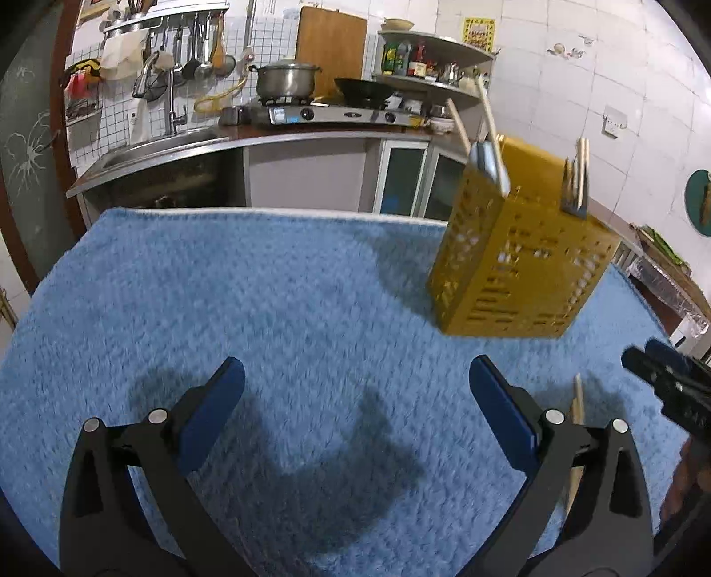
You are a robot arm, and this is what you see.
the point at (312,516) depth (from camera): 10.8 centimeters
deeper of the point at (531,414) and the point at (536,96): the point at (536,96)
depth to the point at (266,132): 81.5 centimeters
